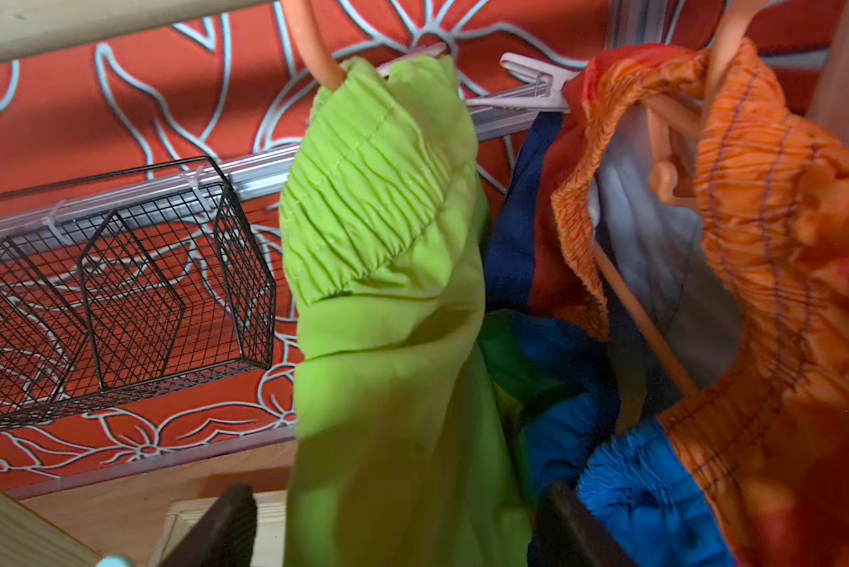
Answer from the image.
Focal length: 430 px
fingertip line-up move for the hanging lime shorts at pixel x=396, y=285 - 0.2 cm to the left, 2.4 cm up.
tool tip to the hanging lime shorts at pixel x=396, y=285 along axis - 5.1 cm.
